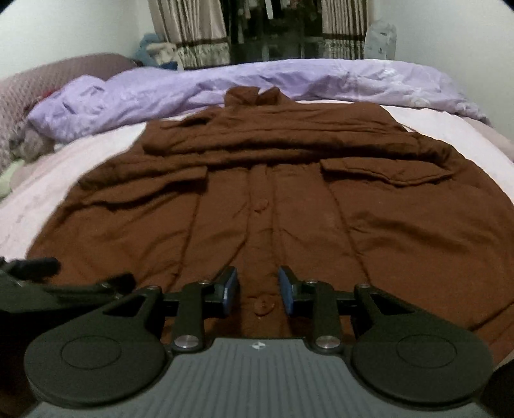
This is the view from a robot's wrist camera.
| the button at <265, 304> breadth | 1.3cm |
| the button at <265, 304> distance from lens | 14.1cm |
